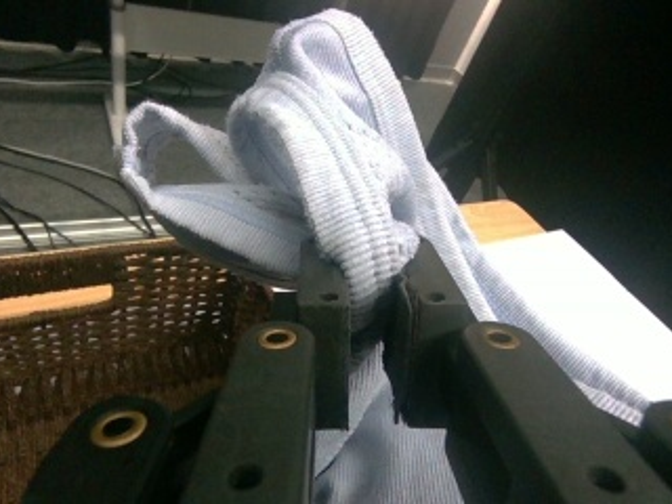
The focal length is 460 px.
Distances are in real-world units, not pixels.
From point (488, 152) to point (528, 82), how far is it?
0.838 feet

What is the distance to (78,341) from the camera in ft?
1.016

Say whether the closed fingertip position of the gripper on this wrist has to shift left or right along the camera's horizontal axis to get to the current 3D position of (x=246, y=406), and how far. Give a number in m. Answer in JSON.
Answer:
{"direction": "left", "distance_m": 0.017}

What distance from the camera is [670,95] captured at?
1.005 metres

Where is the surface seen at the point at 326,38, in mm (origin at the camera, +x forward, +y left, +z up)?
(119, 3, 56)

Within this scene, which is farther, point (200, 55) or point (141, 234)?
point (200, 55)

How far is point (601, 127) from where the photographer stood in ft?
3.861

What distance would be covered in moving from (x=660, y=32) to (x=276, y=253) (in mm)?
1290

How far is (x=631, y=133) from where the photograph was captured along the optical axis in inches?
42.75

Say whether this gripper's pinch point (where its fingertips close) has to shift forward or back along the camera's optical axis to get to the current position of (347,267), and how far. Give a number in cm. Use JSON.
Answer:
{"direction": "back", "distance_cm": 2.2}

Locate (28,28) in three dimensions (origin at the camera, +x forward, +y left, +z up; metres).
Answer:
(1.699, 1.184, 0.861)

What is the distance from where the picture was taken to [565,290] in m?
0.597

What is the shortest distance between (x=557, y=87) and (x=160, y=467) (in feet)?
5.082

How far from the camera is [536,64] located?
4.575 ft

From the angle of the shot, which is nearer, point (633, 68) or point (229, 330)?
point (229, 330)

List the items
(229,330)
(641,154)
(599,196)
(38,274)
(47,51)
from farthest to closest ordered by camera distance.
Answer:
(47,51) → (599,196) → (641,154) → (229,330) → (38,274)

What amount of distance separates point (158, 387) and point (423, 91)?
8.640 ft

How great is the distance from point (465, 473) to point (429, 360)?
0.019m

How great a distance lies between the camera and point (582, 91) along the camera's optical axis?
4.148 feet

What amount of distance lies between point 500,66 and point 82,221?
131.6 centimetres

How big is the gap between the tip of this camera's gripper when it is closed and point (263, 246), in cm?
2.7

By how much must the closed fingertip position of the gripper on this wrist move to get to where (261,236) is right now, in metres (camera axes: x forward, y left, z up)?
(0.008, 0.025, 0.012)

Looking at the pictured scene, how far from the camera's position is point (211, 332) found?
0.369m

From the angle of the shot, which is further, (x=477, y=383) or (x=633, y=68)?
(x=633, y=68)

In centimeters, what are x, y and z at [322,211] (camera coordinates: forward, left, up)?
(9.4, 0.3, 0.8)

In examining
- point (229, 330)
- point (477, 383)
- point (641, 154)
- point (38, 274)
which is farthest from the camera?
point (641, 154)

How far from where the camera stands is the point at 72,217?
4.065 feet
